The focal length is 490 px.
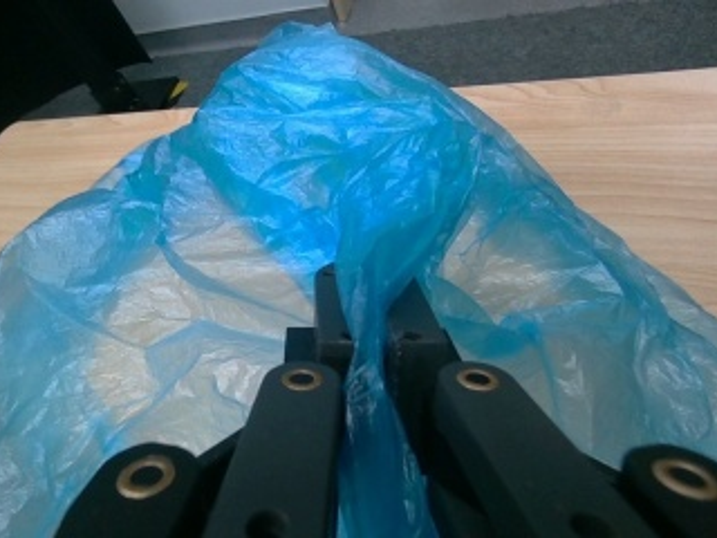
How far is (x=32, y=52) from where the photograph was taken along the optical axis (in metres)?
1.369

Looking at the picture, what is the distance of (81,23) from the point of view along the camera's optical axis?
138.8 cm

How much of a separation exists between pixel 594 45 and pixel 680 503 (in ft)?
4.464

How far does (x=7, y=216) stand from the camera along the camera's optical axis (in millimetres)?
498

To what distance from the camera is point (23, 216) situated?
49.0 cm

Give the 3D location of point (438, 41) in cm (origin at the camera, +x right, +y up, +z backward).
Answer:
(21.5, 62.3, -135.0)

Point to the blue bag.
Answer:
(292,236)

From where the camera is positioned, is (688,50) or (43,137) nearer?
(43,137)

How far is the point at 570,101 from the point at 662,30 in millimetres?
1033

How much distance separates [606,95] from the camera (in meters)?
0.367

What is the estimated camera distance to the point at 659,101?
0.352 meters

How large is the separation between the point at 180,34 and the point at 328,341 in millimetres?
1910

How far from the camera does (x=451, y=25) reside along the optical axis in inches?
53.94

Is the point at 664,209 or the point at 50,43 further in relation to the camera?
the point at 50,43

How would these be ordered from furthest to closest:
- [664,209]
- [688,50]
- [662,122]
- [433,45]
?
[433,45] > [688,50] > [662,122] > [664,209]

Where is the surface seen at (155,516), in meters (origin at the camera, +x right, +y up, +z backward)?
(-0.022, -0.026, -0.050)

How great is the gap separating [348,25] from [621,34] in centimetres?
74.9

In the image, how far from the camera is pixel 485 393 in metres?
0.070
